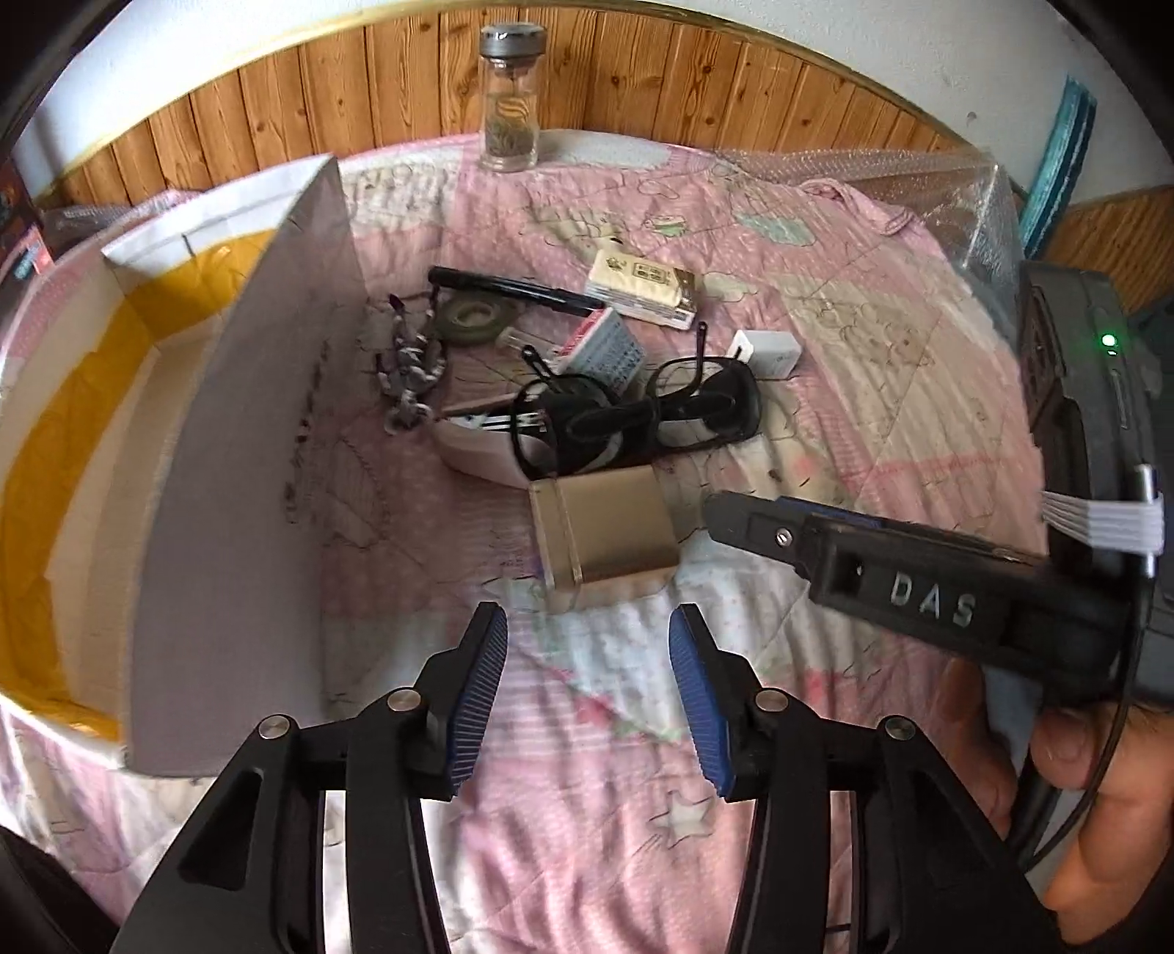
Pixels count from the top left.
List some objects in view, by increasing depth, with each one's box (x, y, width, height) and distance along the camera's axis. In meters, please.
1. small brown cardboard box: [529, 466, 150, 147], 0.170 m
2. black eyeglasses: [510, 322, 251, 158], 0.225 m
3. white power adapter: [726, 330, 76, 50], 0.264 m
4. green tape roll: [434, 292, 86, 54], 0.280 m

